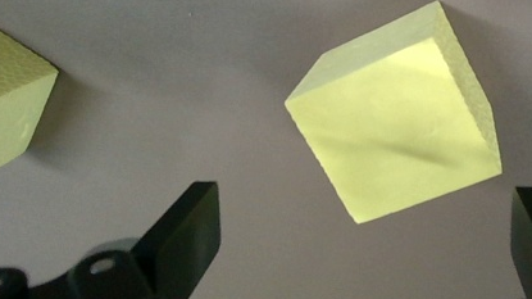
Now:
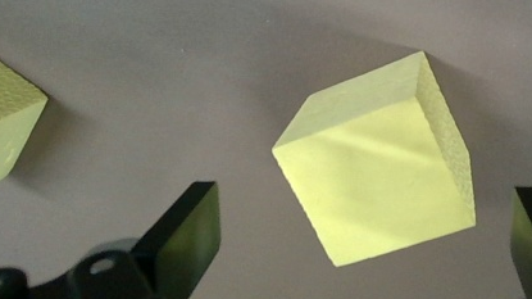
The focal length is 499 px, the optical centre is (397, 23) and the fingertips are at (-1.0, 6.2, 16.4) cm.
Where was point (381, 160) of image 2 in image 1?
[399, 109]
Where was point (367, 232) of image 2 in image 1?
[388, 186]
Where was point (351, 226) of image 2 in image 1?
[371, 180]
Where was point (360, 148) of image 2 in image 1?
[377, 97]
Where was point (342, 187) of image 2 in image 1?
[360, 140]
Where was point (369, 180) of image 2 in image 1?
[388, 131]
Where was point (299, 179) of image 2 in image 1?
[314, 132]
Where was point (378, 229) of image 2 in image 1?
[399, 182]
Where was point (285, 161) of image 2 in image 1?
[298, 114]
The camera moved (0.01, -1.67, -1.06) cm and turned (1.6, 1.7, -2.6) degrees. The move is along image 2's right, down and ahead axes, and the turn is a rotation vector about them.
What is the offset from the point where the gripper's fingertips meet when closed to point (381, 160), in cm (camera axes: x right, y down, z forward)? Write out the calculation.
In image 1: (399, 109)
Lens distortion: small
Without the rotation = (399, 109) rotated by (-1.6, -1.7, 2.6) degrees = (380, 123)
Shift in y = 123 − 160 = -37 px
Pixels from centre = 123 − 23 = 100 px
Depth = (focal length × move down − pixels from centre × move ahead) ÷ shift = (499 × (-1.67) − 100 × (-1.06)) ÷ (-37) = (-833.33 − (-106)) ÷ (-37) = -727.33 ÷ (-37) = 19.7 cm
Right of the camera = (x − centre x) × depth ÷ focal length = (381 − 397) × 19.7 ÷ 499 = -0.6 cm
Down from the camera = (y − centre y) × depth ÷ focal length = (160 − 23) × 19.7 ÷ 499 = 5.4 cm
Offset = (right, down, depth) − fingertips = (-0.6, 5.4, 19.7) − (-1.0, 6.2, 16.4) = (0.4, -0.8, 3.3) cm
Would the fingertips close on that exact spot? no
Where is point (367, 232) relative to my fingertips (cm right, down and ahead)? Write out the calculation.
In image 1: (388, 186)
Lens distortion: small
Without the rotation = (388, 186) rotated by (-1.6, -1.7, 2.6) degrees = (365, 201)
Shift in y = 201 − 232 = -31 px
Pixels from centre = 201 − 23 = 178 px
Depth = (focal length × move down − pixels from centre × move ahead) ÷ shift = (499 × (-1.67) − 178 × (-1.06)) ÷ (-31) = (-833.33 − (-188.68)) ÷ (-31) = -644.65 ÷ (-31) = 20.8 cm
Right of the camera = (x − centre x) × depth ÷ focal length = (367 − 397) × 20.8 ÷ 499 = -1.3 cm
Down from the camera = (y − centre y) × depth ÷ focal length = (232 − 23) × 20.8 ÷ 499 = 8.7 cm
Offset = (right, down, depth) − fingertips = (-1.3, 8.7, 20.8) − (-1.0, 6.2, 16.4) = (-0.3, 2.5, 4.4) cm
Would the fingertips close on that exact spot? no
